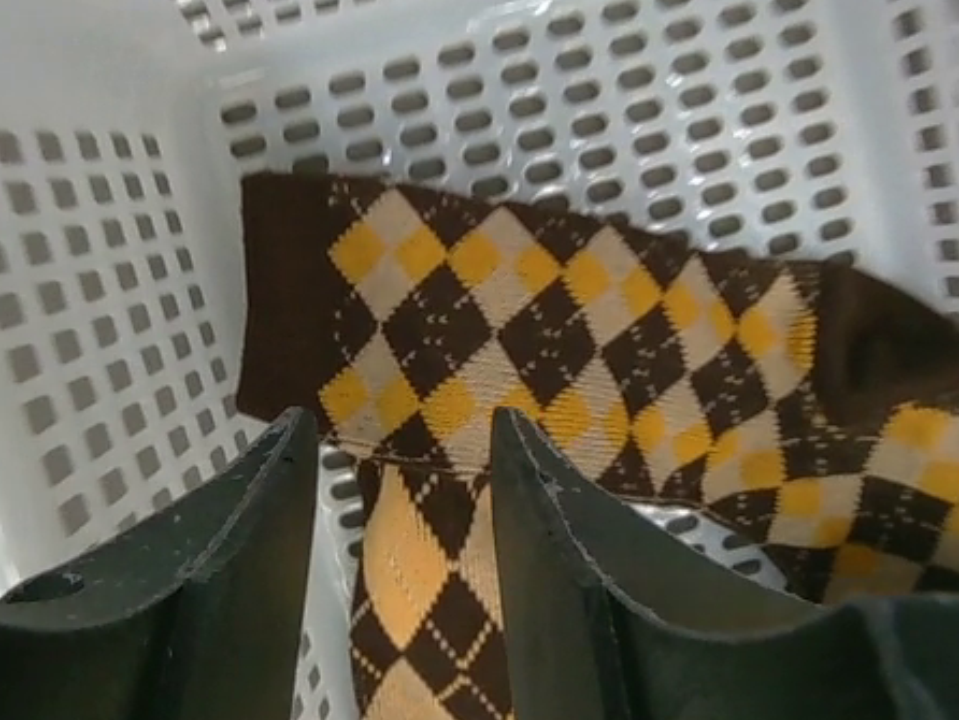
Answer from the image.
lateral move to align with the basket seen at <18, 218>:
Left by 8 centimeters.
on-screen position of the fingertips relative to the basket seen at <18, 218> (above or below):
Below.
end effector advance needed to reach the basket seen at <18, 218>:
4 centimeters.
